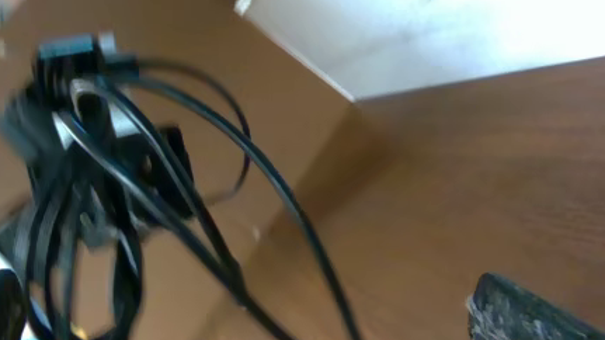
> In terms of distance to the camera, which is greater: the point at <389, 316> or the point at <409, 125>? Answer in a sentence.
Between the point at <389, 316> and the point at <409, 125>, the object deeper in the scene is the point at <409, 125>.
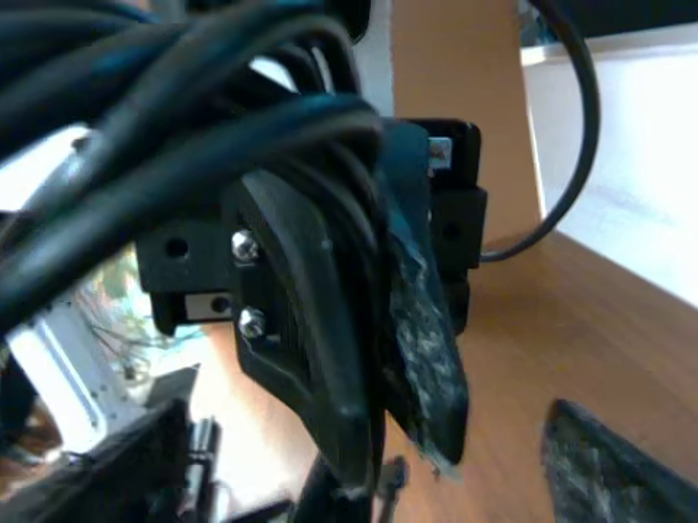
> In terms of distance to the camera, which is greater: the point at <455, 493> or the point at <397, 80>? Answer in a sentence.
Between the point at <455, 493> and the point at <397, 80>, the object deeper in the scene is the point at <397, 80>.
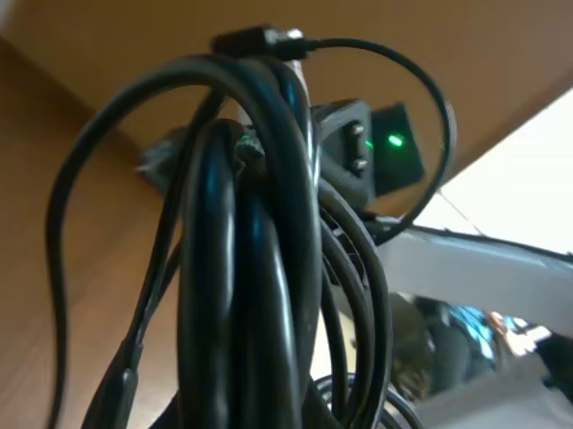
> In terms of distance to the camera, which is greater: the point at <546, 256> or the point at <98, 87>? Answer in a sentence.
Between the point at <546, 256> and the point at <98, 87>, the object deeper in the scene is the point at <98, 87>.
